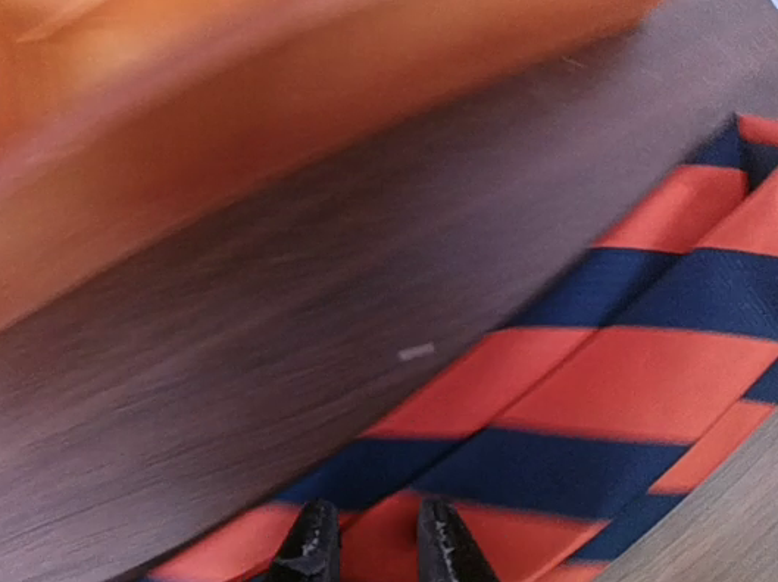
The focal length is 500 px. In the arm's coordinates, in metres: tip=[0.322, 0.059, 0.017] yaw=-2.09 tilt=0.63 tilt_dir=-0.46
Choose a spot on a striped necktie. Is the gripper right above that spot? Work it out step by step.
Striped necktie: pixel (609, 396)
Where the gripper would land: (378, 518)
Offset right in the image ≈ 0.048 m
Offset up in the image ≈ 0.024 m
Image right, in the arm's axes = (cos(yaw), sin(yaw)) = (cos(-2.09), sin(-2.09)) = (-0.496, -0.868)
Image up, in the arm's axes = (-sin(yaw), cos(yaw)) = (0.868, -0.496)
Move = offset right × image right + offset up × image up = 0.048 × (-0.496, -0.868) + 0.024 × (0.868, -0.496) = (-0.003, -0.054) m
New position = tip + move = (0.322, 0.059) + (-0.003, -0.054) = (0.319, 0.005) m
Length of the move = √((-0.003)² + (-0.054)²) = 0.054 m
Lined up (within 0.02 m)? 0.054 ≥ 0.02, so no
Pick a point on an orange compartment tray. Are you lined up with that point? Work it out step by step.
Orange compartment tray: pixel (113, 65)
Where the gripper would land: (378, 518)
Offset right in the image ≈ -0.071 m
Offset up in the image ≈ 0.112 m
Image right, in the arm's axes = (cos(yaw), sin(yaw)) = (cos(-2.09), sin(-2.09)) = (-0.496, -0.868)
Image up, in the arm's axes = (-sin(yaw), cos(yaw)) = (0.868, -0.496)
Move = offset right × image right + offset up × image up = -0.071 × (-0.496, -0.868) + 0.112 × (0.868, -0.496) = (0.132, 0.006) m
New position = tip + move = (0.322, 0.059) + (0.132, 0.006) = (0.454, 0.065) m
Length of the move = √(0.132² + 0.006²) = 0.132 m
Lined up (within 0.02 m)? 0.132 ≥ 0.02, so no
